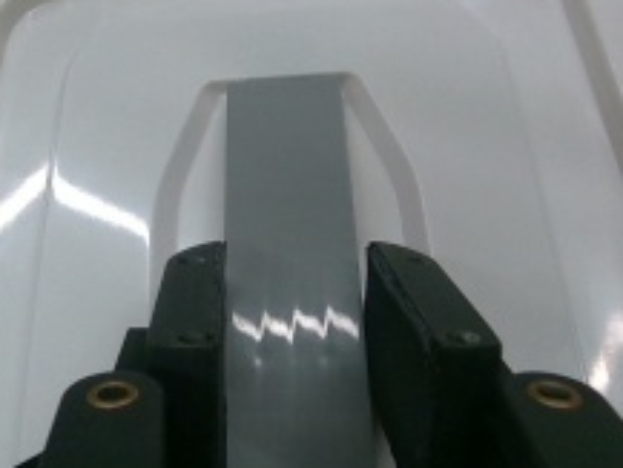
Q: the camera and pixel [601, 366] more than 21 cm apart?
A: no
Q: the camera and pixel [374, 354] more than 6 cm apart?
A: yes
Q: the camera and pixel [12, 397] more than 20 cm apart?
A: no
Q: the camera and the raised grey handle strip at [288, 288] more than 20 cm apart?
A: no
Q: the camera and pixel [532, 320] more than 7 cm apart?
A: yes
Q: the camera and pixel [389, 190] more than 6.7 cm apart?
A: yes
